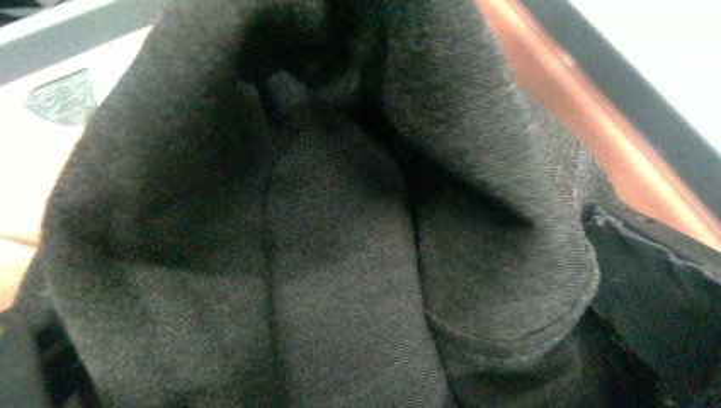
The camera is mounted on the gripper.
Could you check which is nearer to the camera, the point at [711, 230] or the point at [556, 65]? The point at [711, 230].
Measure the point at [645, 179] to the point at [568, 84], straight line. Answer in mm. 55 millimeters.
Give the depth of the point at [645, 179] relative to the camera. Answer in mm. 157 millimeters.
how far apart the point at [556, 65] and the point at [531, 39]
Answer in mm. 19 millimeters.
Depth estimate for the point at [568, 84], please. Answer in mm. 175 millimeters.
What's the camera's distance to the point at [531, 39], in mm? 185 millimeters.
